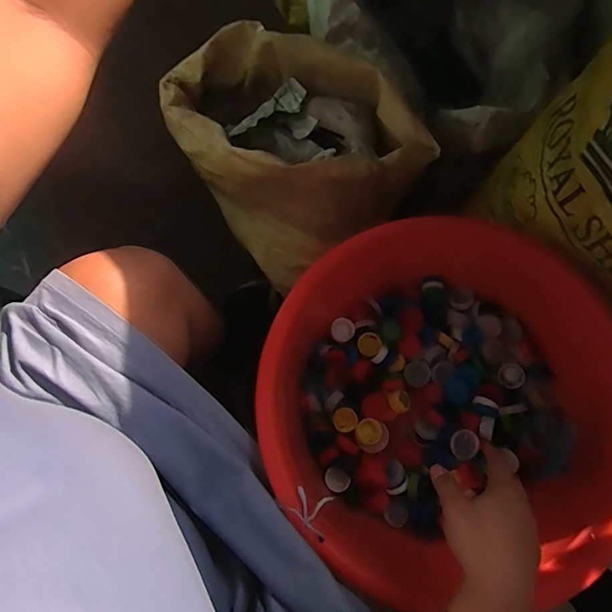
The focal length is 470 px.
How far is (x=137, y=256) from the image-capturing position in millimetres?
455

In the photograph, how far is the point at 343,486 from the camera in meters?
0.554

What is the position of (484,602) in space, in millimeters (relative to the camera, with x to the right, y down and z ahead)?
(124, 206, 324)

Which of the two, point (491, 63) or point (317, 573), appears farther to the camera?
point (491, 63)

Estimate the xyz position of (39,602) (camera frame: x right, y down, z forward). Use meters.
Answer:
(-0.114, 0.127, 0.201)

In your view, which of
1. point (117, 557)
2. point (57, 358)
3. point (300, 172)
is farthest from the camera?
point (300, 172)

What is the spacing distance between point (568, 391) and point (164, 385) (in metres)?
0.454

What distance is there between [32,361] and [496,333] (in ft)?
1.674

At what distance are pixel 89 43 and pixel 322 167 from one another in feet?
1.110

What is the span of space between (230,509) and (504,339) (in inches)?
15.12

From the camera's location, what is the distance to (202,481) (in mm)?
451

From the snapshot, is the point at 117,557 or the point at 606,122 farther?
the point at 606,122

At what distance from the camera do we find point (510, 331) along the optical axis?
0.588 meters

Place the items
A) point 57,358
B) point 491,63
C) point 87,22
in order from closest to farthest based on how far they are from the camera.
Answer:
1. point 87,22
2. point 57,358
3. point 491,63

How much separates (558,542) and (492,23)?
31.38 inches

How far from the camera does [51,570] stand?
0.212 m

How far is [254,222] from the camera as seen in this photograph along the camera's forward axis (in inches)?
30.96

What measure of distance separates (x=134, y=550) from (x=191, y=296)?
278 mm

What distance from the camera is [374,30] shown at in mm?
715

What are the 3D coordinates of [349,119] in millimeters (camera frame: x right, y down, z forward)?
(64, -279, 698)

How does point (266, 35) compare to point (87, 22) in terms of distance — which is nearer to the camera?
point (87, 22)

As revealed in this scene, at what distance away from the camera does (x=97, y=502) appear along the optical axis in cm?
26.0

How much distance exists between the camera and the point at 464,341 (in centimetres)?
58.3
